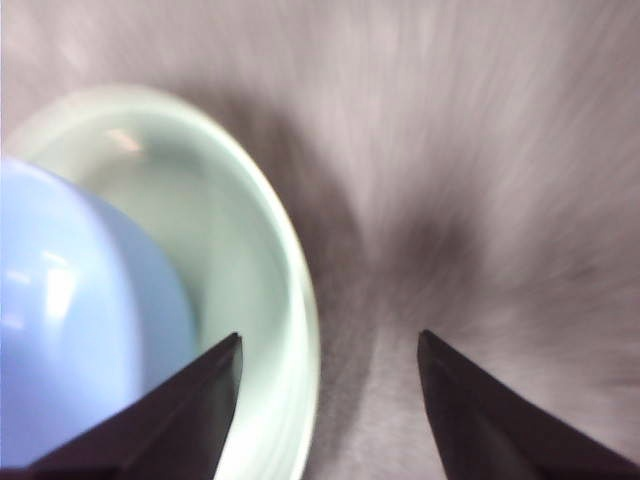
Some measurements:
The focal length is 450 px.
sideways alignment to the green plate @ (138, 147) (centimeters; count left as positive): +8.7
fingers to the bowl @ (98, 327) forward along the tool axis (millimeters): 42
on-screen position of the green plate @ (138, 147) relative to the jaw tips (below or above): above
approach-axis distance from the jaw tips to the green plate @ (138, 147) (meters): 0.103
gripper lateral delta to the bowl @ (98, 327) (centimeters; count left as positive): +8.7
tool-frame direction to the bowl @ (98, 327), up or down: down
